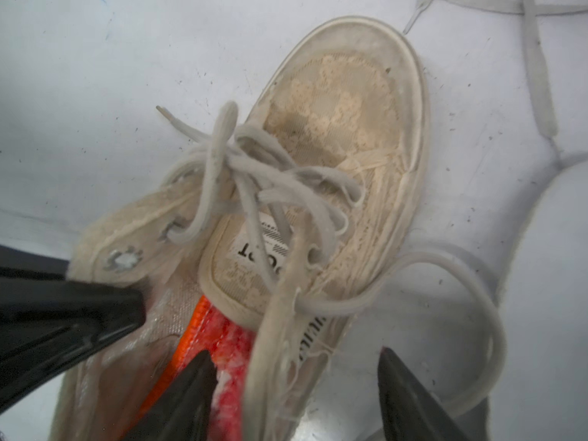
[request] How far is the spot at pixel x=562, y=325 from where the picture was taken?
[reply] Around 11.3 cm.
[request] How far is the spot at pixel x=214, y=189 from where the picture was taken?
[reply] Around 8.5 cm.
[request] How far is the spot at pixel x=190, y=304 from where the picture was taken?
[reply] Around 11.7 cm.
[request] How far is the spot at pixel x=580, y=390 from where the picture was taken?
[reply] Around 10.6 cm.
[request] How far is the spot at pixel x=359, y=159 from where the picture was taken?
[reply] Around 11.8 cm.
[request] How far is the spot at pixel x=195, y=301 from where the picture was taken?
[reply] Around 11.7 cm.
